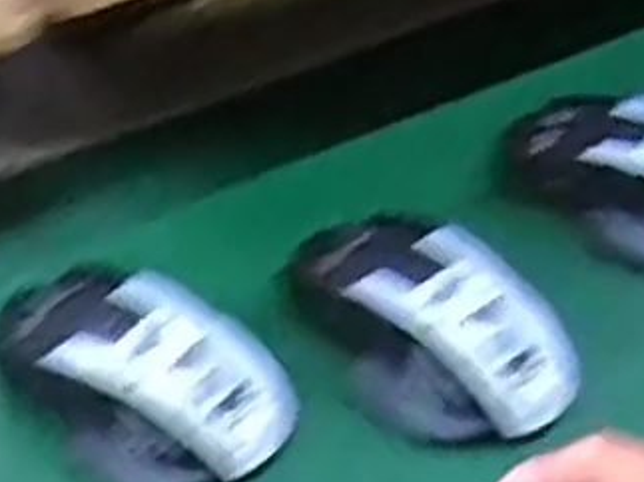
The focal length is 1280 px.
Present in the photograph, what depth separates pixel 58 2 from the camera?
0.486 m

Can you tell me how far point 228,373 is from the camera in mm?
459

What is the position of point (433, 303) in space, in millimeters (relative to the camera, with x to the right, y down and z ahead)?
(40, 23, 472)

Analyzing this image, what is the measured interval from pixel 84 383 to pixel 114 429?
0.063ft

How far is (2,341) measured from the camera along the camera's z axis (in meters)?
0.470

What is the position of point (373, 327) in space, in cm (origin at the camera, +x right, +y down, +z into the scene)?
(1.8, 3.1, 46.5)

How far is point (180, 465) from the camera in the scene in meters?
0.432

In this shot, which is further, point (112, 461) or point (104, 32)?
point (104, 32)

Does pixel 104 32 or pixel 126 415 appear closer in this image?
pixel 126 415

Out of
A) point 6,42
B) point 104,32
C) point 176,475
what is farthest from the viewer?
point 104,32

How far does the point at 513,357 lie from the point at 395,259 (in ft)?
0.189

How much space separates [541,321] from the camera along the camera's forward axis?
486 millimetres

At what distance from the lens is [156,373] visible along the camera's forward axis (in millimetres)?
439

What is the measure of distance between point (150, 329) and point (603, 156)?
20.1 centimetres

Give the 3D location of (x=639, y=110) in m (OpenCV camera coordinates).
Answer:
(0.135, -0.056, 0.560)

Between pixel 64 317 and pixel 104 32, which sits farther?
pixel 104 32

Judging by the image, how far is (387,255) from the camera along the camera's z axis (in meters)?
0.491

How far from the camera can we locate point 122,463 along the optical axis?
17.33 inches

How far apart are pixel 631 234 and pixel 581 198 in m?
0.025

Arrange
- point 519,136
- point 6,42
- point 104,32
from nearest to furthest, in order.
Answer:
point 6,42 → point 519,136 → point 104,32

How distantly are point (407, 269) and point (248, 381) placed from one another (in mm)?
75

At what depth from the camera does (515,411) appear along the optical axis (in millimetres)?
459

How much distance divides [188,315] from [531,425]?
12.7 centimetres
